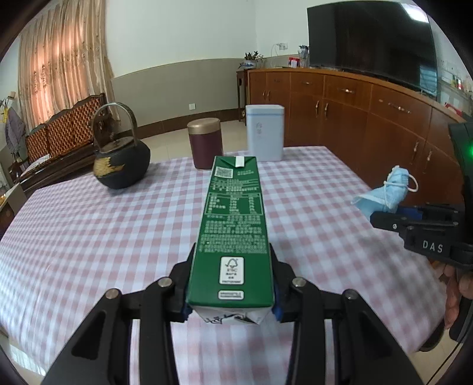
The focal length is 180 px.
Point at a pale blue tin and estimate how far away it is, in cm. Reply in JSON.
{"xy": [265, 136], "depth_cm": 37.2}
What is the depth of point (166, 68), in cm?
178.7
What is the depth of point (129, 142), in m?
0.336
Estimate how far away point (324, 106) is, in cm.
100.5
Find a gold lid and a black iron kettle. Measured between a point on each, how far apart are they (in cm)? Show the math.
Gold lid: pixel (204, 127), depth ≈ 34.3 cm
Black iron kettle: pixel (121, 166), depth ≈ 31.5 cm
Gap across the image ≈ 18.7 cm
Depth gap = 34.3 - 31.5 = 2.8 cm
Straight-line distance = √(gap across the image² + depth gap²) = √(18.7² + 2.8²) = 18.9 cm
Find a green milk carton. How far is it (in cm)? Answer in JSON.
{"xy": [233, 207], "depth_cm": 11.3}
